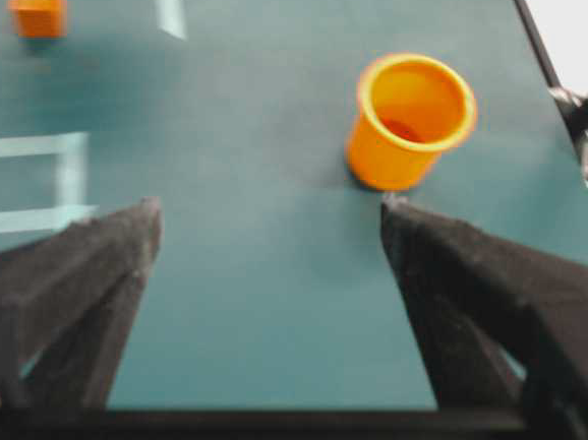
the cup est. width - 5.7 centimeters
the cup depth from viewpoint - 37.2 centimeters
